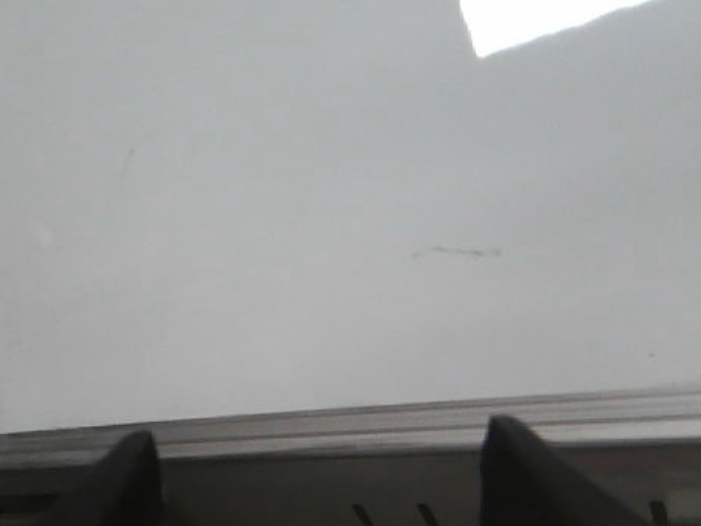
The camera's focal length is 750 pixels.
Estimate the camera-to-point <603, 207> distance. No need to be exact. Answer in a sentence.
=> Along the camera's viewing axis, point <603, 207> is 11 in out.
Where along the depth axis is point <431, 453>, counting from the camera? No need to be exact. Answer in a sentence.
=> Measured from the camera, point <431, 453> is 12 in away.
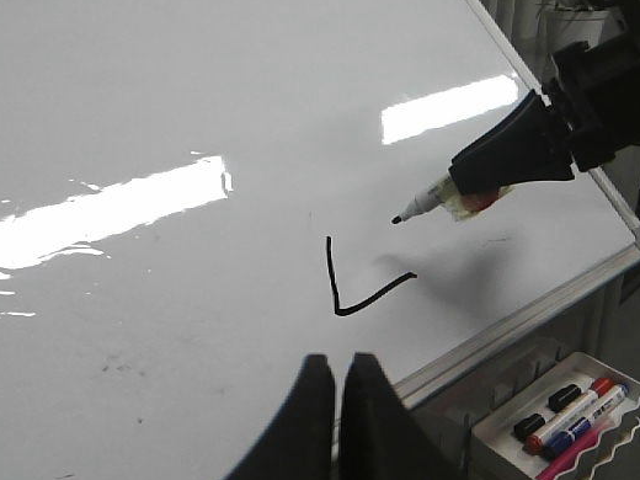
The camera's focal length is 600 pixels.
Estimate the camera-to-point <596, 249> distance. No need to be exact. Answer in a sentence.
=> Along the camera's viewing axis, point <596, 249> is 22 in out.
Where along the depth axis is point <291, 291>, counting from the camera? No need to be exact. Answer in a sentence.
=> Measured from the camera, point <291, 291> is 16 in away.
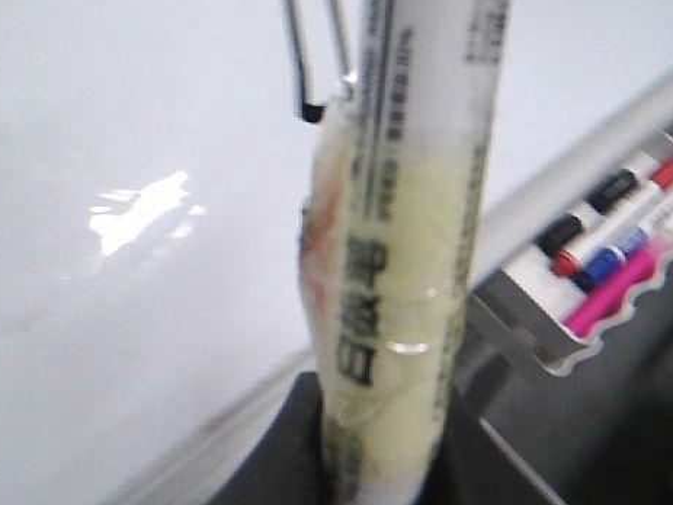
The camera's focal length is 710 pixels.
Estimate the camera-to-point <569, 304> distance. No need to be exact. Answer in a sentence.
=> Along the camera's viewing axis, point <569, 304> is 18 in out.
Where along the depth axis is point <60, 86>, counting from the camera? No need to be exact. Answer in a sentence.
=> Measured from the camera, point <60, 86> is 7 in away.
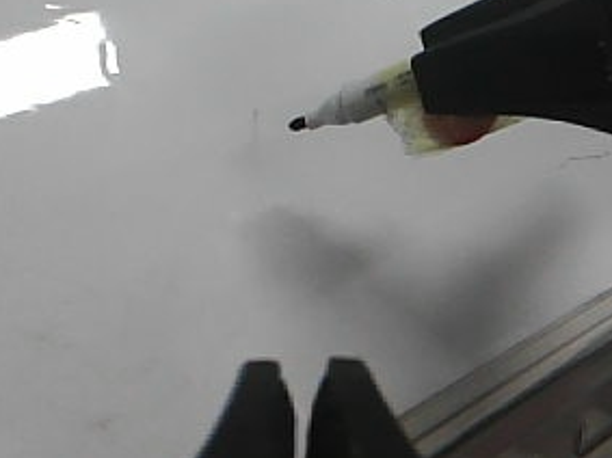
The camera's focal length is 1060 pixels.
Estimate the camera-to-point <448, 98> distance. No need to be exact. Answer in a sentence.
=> Along the camera's viewing axis, point <448, 98> is 14 in out.
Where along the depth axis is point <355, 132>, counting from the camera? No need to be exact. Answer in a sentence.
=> Measured from the camera, point <355, 132> is 18 in away.
